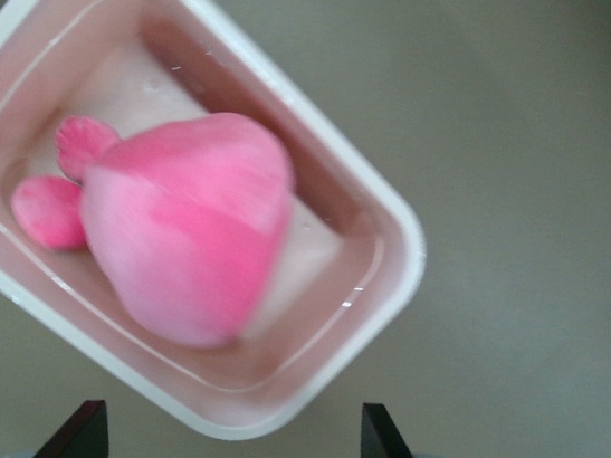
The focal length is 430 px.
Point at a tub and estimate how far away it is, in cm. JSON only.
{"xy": [382, 283], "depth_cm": 34.9}
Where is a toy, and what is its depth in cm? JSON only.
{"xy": [188, 232], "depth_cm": 26.1}
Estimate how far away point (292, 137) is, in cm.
37.4
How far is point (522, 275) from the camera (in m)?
0.503
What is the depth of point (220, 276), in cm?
27.6
